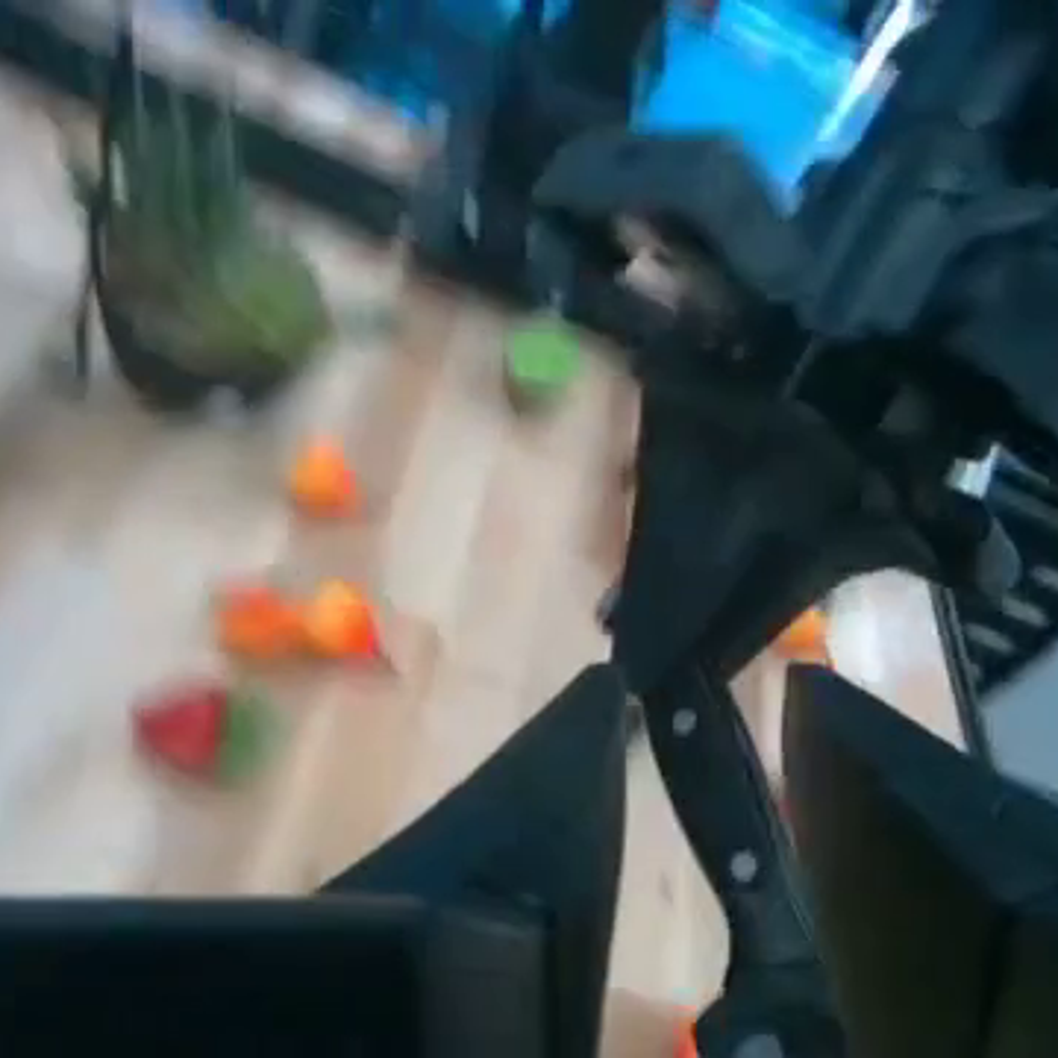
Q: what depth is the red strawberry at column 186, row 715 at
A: About 34.5 centimetres
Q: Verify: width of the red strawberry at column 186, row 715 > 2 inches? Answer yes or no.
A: No
